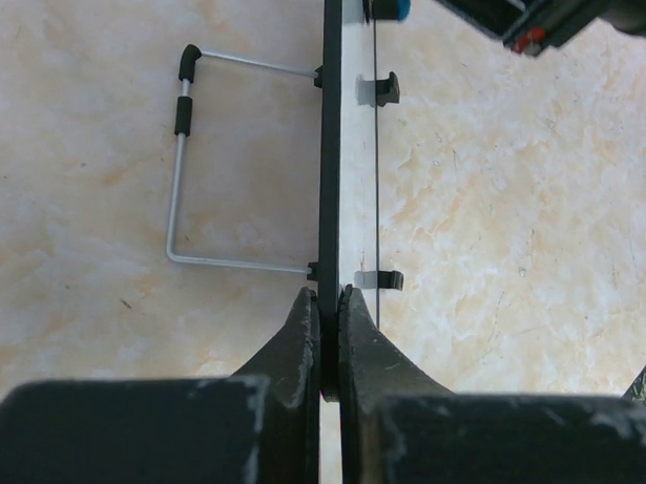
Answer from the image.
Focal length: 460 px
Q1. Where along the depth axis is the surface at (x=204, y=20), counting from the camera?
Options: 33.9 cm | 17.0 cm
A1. 33.9 cm

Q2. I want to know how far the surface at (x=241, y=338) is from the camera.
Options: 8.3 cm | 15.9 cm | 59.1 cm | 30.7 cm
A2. 30.7 cm

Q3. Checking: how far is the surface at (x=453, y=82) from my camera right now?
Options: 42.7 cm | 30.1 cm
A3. 42.7 cm

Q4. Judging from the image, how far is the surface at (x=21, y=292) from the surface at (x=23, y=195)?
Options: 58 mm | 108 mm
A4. 58 mm

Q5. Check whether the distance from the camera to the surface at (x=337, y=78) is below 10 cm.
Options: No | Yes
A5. No

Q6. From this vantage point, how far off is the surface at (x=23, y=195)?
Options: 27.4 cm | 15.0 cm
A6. 27.4 cm

